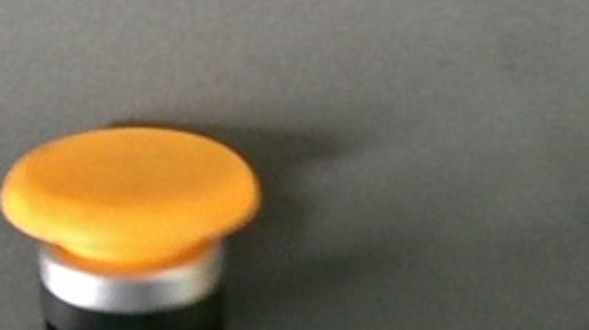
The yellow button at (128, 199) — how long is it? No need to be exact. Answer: 4 cm
